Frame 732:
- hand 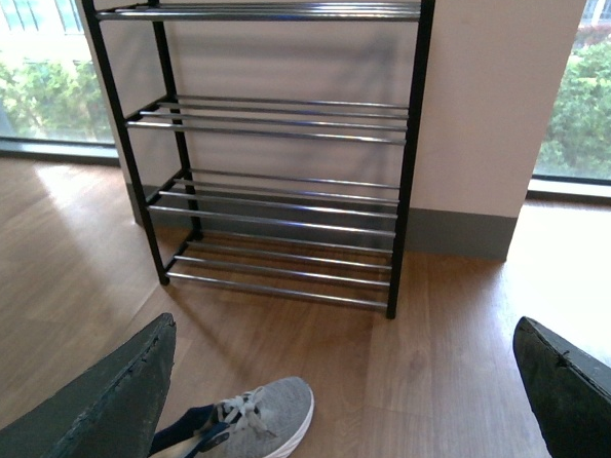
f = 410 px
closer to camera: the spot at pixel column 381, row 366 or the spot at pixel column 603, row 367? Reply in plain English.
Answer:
Between the spot at pixel column 381, row 366 and the spot at pixel column 603, row 367, the one more in the foreground is the spot at pixel column 603, row 367.
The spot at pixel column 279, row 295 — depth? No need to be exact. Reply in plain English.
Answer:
The spot at pixel column 279, row 295 has a depth from the camera of 850 mm.
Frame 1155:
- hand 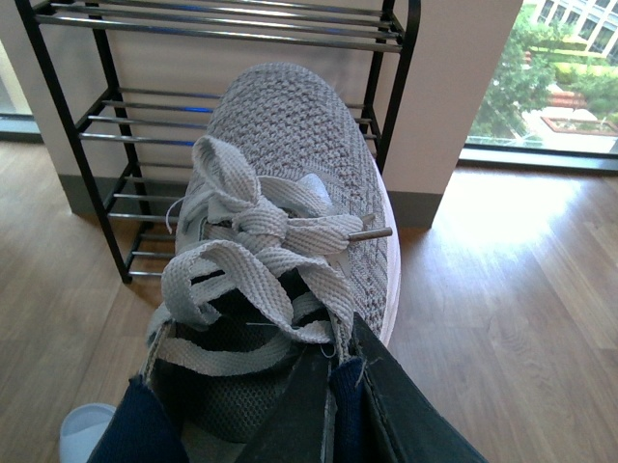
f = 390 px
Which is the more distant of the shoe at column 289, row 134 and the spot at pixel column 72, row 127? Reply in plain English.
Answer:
In this photo, of the shoe at column 289, row 134 and the spot at pixel column 72, row 127, the more distant one is the spot at pixel column 72, row 127.
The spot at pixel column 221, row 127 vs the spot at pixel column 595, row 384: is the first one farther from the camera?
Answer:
no
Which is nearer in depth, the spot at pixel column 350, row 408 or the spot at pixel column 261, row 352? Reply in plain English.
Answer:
Weighing the spot at pixel column 350, row 408 against the spot at pixel column 261, row 352 for camera distance, the nearer is the spot at pixel column 350, row 408.
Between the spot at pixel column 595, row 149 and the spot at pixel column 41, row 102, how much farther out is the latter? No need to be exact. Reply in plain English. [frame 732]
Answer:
Relative to the camera, the spot at pixel column 41, row 102 is deeper than the spot at pixel column 595, row 149 by 387 mm.
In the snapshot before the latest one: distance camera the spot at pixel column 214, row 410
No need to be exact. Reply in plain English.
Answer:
From the lens, the spot at pixel column 214, row 410 is about 546 mm away.
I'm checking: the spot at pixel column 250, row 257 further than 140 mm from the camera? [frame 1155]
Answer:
no
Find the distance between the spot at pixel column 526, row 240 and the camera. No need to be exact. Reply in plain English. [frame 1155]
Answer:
The range from the camera to the spot at pixel column 526, row 240 is 1045 mm.
